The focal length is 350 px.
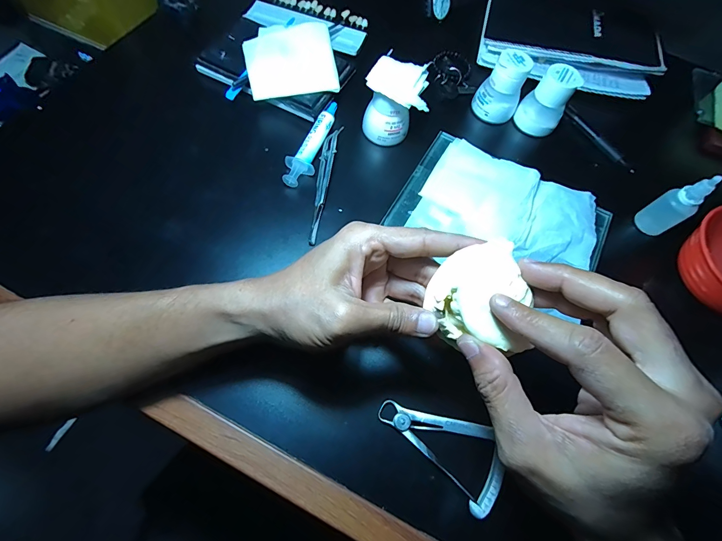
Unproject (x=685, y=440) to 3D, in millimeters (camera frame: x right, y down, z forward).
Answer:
(125, 65, 134)

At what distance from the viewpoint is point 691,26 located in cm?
44.7

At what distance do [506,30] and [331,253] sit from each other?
50.5cm

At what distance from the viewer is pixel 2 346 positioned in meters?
0.205

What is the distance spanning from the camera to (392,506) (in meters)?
0.252

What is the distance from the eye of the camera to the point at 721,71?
45.8 centimetres

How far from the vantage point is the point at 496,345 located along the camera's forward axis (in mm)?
193

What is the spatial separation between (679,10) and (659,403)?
22.19 inches

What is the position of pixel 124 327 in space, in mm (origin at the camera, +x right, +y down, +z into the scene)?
(-146, 35, 216)

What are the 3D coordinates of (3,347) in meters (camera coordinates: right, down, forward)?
(-0.209, 0.045, 0.205)

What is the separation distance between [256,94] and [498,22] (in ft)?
1.264

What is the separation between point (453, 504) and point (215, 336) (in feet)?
0.675

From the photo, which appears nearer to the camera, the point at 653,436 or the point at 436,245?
the point at 653,436

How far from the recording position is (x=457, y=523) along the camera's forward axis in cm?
24.9

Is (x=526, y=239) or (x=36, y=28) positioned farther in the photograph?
(x=36, y=28)

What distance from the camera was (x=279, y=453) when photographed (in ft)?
0.840

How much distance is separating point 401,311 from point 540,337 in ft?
0.264

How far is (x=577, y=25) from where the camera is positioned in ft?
1.588

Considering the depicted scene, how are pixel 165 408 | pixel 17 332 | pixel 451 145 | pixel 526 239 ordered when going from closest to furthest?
pixel 17 332, pixel 165 408, pixel 526 239, pixel 451 145

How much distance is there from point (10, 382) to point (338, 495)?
0.216 meters

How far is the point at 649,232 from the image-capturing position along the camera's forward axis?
0.370 m

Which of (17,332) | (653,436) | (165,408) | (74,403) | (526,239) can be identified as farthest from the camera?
(526,239)

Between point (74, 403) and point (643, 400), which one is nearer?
point (643, 400)
